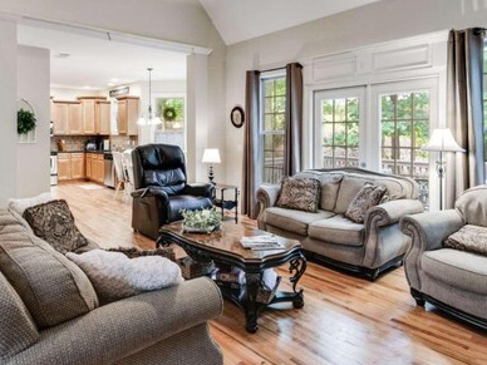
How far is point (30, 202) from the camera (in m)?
2.957
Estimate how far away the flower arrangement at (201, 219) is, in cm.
331.8
